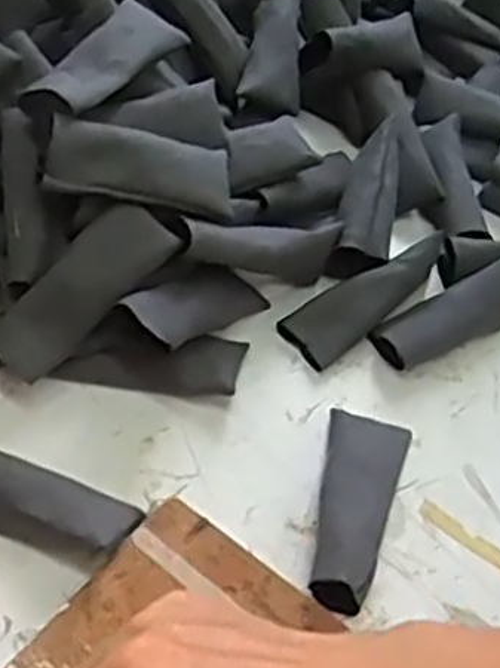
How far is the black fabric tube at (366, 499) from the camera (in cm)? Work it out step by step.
Opposite edges: (376, 420), (325, 609)
Real size ≈ 9.5 cm
Apparent size = sqrt((376 - 325)^2 + (609 - 420)^2) = 196 px
Focal length ≈ 920 px
Depth = focal length * real size / apparent size = 920 * 9.5 / 196 = 44.6 cm
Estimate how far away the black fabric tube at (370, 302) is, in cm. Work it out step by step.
Opposite edges: (290, 344), (443, 238)
Real size ≈ 10.7 cm
Apparent size = sqrt((443 - 290)^2 + (344 - 238)^2) = 186 px
Depth = focal length * real size / apparent size = 920 * 10.7 / 186 = 52.9 cm
